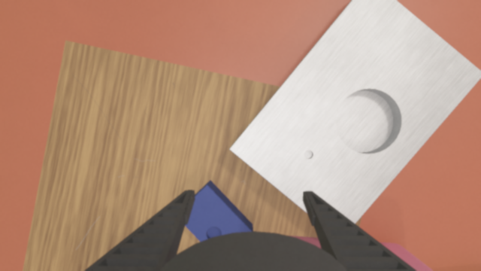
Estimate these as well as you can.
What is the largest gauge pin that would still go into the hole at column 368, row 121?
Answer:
approximately 5.4 centimetres
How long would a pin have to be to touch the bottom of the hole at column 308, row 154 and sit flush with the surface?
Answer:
approximately 0.4 centimetres
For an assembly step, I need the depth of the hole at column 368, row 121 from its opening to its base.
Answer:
approximately 1.3 centimetres
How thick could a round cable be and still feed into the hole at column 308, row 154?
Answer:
approximately 0.7 centimetres
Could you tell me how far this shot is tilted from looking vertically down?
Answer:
approximately 3°
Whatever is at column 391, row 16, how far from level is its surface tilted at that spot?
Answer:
approximately 0°
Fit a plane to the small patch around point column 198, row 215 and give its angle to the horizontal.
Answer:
approximately 0°
